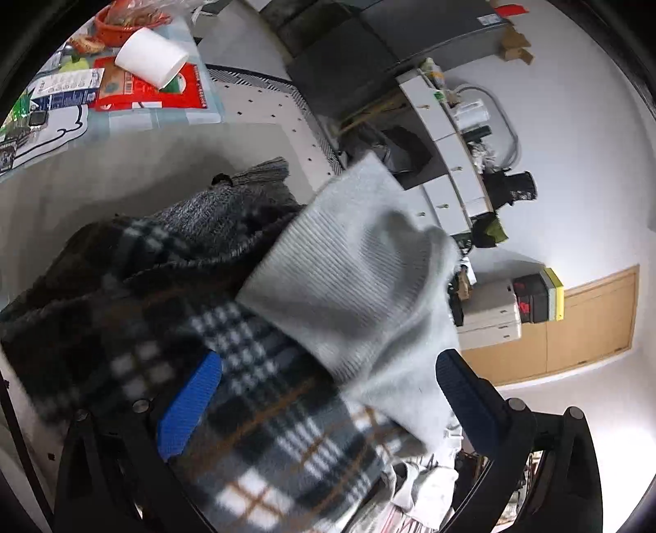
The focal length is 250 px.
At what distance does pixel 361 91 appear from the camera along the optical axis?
1139 mm

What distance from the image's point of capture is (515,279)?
1.37 metres

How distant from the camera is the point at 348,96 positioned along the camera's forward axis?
1.19m

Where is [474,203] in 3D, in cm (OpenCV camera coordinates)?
(78.7, -40.1, 112.7)

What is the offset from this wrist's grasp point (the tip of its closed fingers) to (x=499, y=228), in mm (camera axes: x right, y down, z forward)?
(1007, -331, 1063)

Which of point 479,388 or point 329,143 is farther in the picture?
point 329,143

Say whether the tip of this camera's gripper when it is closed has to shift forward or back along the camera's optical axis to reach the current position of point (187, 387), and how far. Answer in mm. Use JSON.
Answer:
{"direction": "back", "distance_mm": 59}

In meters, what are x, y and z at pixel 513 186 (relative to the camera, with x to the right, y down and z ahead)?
(0.982, -0.487, 0.985)

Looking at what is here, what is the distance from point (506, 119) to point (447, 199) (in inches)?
31.55

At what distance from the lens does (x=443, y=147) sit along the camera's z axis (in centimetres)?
105.9

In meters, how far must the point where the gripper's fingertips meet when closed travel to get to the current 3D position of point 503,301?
1.53

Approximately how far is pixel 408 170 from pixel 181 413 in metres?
1.52

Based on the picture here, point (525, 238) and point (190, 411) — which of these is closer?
point (190, 411)

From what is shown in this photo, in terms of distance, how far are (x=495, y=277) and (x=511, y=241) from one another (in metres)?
0.30

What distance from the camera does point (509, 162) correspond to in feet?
3.87

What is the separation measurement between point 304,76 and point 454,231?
1.30 metres

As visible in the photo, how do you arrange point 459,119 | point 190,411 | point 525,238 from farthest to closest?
point 525,238 > point 459,119 > point 190,411

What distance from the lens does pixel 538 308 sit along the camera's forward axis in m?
1.18

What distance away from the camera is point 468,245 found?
1.37 m

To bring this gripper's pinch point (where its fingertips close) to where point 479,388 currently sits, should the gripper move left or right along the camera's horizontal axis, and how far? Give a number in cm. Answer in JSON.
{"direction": "right", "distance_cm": 5.4}

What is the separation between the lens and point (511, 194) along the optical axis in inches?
40.34

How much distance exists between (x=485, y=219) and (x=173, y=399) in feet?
5.19

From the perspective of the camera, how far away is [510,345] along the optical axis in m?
1.69

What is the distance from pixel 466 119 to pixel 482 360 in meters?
1.94

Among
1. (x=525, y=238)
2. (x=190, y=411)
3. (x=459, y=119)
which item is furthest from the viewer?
(x=525, y=238)

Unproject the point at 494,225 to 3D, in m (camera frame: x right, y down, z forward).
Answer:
(0.982, -0.311, 1.207)

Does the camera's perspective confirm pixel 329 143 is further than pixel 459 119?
Yes
